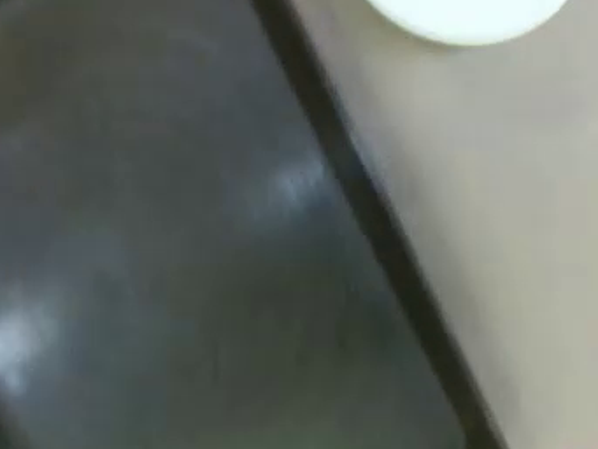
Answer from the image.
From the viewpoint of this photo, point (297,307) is 33 centimeters away.
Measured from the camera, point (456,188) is 33 centimeters away.
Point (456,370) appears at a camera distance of 33 centimeters.
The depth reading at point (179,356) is 33 centimeters.
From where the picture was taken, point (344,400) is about 34 centimeters away.
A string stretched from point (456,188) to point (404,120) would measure 5 centimeters.
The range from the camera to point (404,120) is 32 centimeters.
